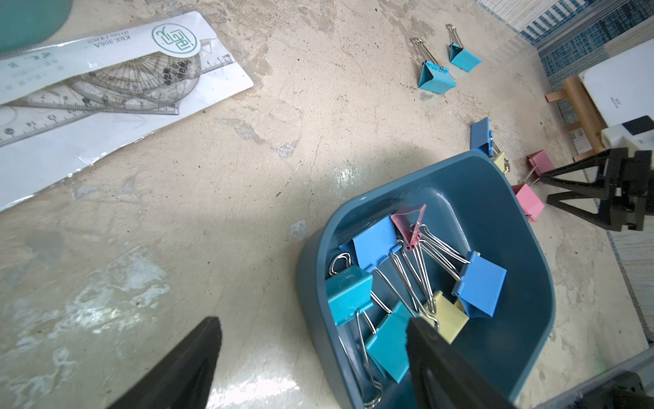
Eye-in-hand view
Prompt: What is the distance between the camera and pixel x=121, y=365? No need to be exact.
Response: 124 millimeters.

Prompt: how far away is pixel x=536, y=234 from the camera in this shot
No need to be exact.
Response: 350 millimeters.

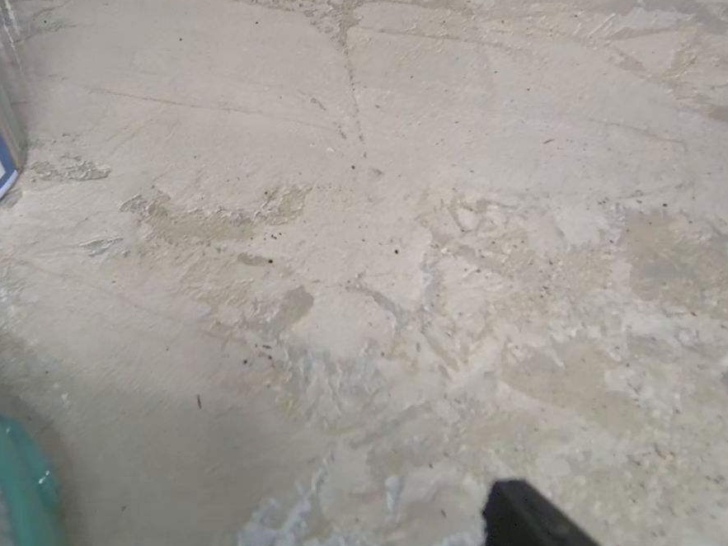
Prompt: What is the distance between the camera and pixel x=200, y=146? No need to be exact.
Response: 213 millimeters.

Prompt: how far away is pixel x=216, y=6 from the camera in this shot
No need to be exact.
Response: 263 millimeters.

